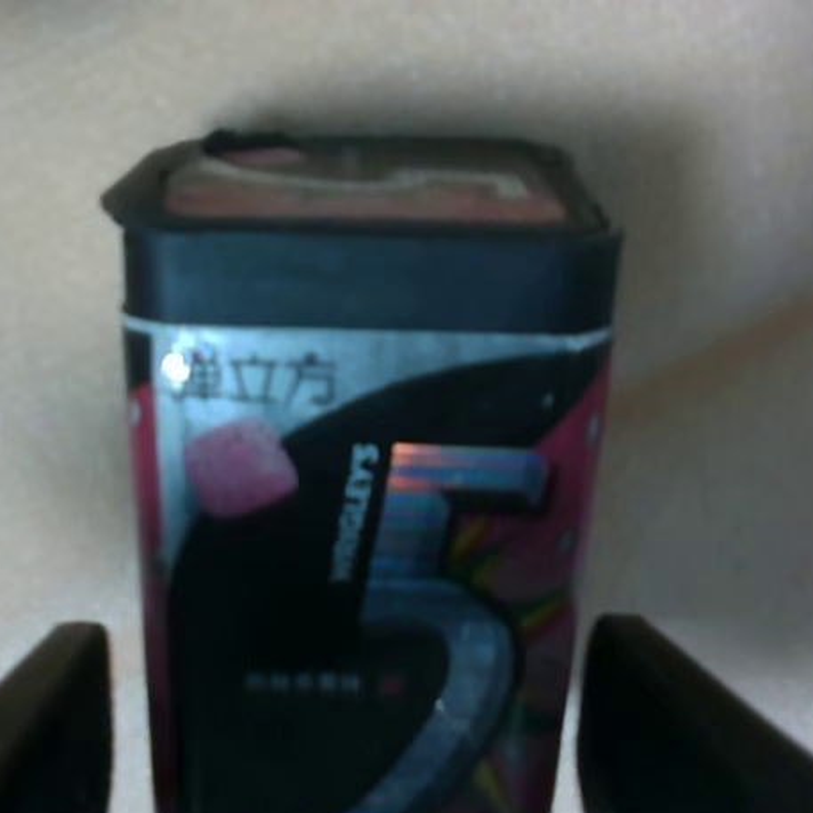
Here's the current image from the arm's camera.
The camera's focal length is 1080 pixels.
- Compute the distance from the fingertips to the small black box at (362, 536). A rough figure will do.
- ~3 centimeters
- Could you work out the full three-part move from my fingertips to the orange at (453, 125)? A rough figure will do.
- There isn't an orange in this view.
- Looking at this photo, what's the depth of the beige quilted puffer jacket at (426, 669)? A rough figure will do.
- No beige quilted puffer jacket in view, so I can't say.
